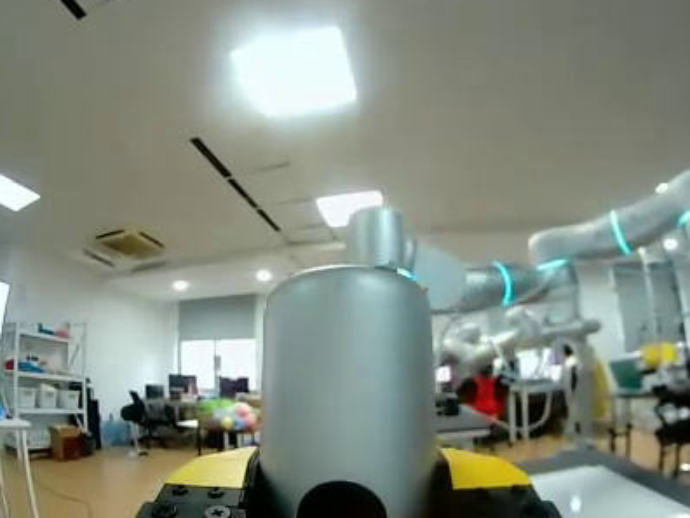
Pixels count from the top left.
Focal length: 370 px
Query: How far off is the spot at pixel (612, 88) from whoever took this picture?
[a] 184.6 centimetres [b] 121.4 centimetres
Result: a
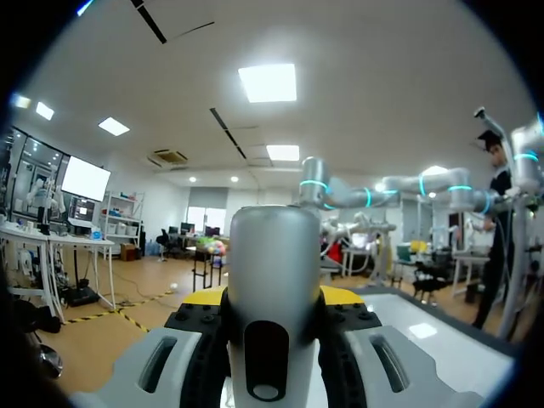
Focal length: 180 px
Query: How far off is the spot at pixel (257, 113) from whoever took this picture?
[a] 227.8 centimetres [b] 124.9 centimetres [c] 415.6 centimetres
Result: a
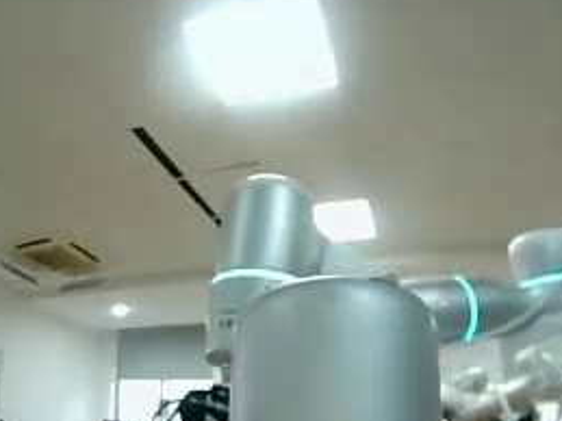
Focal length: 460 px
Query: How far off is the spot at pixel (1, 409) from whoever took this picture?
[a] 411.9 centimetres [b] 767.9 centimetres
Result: a
